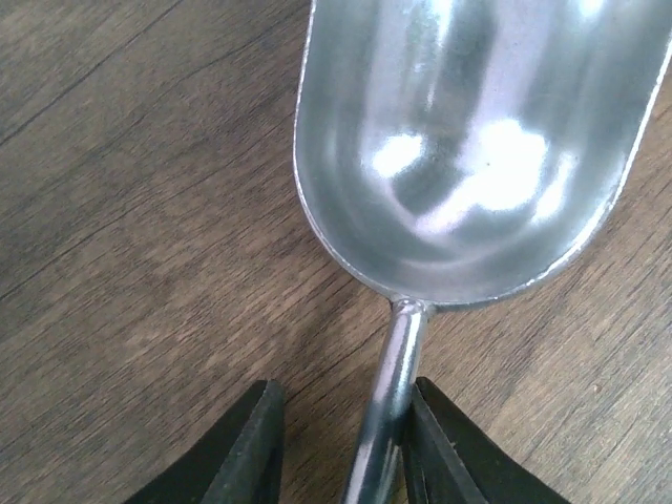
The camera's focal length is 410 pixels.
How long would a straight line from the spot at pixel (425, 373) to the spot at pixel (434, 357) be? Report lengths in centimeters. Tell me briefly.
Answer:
Around 0.4 cm.
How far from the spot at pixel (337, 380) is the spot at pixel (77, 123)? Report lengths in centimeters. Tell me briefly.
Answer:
10.6 cm
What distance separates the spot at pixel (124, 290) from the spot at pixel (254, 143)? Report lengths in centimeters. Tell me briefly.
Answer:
Just about 5.3 cm.
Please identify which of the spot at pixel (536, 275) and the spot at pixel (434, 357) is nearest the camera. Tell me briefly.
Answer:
the spot at pixel (536, 275)
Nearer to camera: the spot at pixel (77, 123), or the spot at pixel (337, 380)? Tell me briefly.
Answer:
The spot at pixel (337, 380) is nearer.
